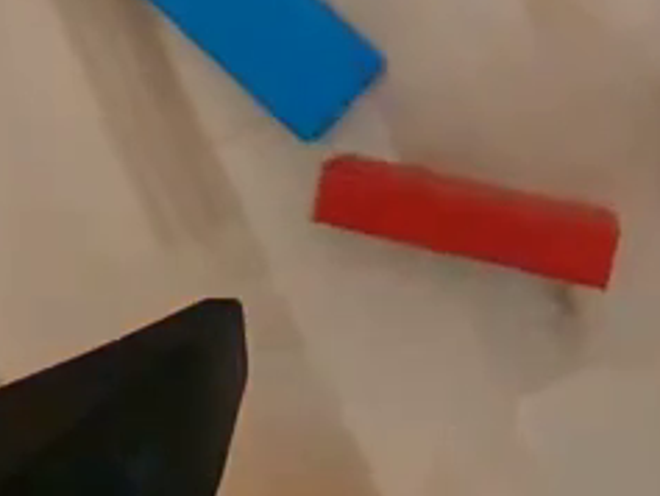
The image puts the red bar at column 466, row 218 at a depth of 220 mm.
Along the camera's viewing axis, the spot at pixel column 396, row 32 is 238 mm out.
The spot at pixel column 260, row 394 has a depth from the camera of 273 mm.
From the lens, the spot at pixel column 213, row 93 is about 257 mm away.
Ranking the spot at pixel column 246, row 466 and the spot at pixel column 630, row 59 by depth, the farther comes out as the spot at pixel column 246, row 466.
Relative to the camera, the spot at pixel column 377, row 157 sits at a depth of 248 mm.
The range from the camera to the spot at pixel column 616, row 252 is 234 mm.
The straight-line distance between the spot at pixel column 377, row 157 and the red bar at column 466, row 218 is 38 mm.
